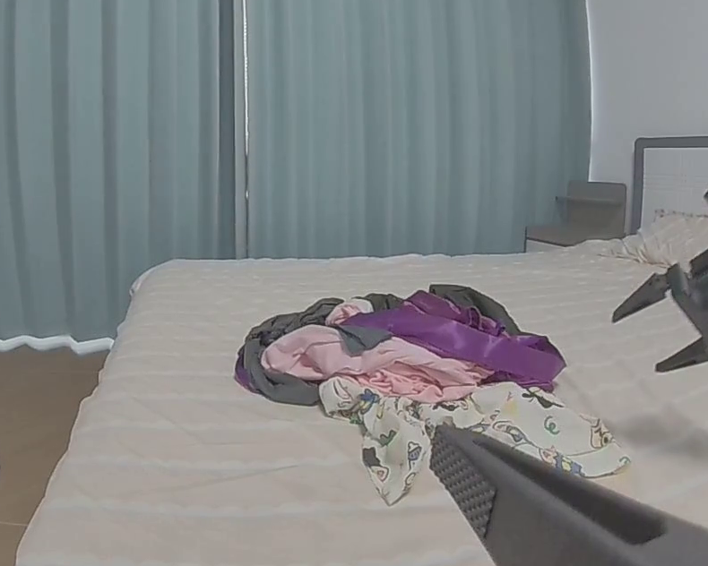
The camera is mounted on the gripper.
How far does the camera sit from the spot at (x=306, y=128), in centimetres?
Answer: ~171.7cm
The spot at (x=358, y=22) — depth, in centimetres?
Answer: ~168.1cm
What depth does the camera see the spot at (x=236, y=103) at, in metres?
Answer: ~1.579m
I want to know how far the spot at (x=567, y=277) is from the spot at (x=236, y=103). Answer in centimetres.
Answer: ~125.2cm
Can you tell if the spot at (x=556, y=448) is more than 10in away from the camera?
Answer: yep
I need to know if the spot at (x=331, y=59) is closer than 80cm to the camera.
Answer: nope
